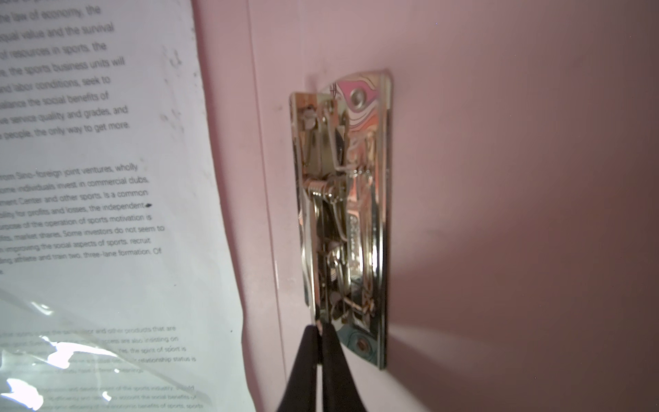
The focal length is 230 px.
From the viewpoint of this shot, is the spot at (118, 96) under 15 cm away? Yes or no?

Yes.

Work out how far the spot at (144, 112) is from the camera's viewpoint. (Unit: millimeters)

96 mm.

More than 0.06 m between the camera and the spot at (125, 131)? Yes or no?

Yes.

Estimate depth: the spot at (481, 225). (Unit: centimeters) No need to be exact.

6 cm.

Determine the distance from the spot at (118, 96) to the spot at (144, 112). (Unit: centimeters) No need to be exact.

1 cm.

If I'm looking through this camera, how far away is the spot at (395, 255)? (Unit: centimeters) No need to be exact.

8 cm.

